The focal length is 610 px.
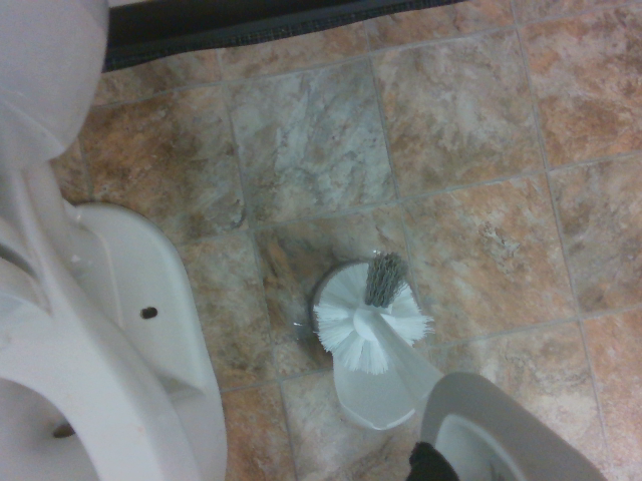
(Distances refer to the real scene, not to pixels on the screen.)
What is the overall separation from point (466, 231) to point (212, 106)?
1.223 feet

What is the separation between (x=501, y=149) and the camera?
2.632 ft

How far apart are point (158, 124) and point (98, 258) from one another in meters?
0.189

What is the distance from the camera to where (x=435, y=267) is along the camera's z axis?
792 millimetres

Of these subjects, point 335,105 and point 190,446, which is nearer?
point 190,446

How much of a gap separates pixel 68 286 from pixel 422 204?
1.602 feet

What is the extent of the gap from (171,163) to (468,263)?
41.0 cm

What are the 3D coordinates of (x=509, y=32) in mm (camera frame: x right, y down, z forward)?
(246, -267, 809)

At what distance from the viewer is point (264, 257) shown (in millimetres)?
794

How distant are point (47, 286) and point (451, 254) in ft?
1.705

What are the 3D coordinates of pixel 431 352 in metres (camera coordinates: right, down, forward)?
(0.141, 0.152, 0.785)

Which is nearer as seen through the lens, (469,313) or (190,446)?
(190,446)

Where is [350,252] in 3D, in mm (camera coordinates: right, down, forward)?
(37, 23, 795)

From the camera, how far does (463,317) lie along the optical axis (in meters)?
0.787

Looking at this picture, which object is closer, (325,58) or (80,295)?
(80,295)

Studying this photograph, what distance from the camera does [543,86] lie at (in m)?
0.806

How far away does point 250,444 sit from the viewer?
777 mm

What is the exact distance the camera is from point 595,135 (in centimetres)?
80.4

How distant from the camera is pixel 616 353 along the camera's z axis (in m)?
0.784

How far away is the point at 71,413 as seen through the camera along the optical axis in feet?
1.356

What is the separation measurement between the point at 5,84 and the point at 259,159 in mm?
473
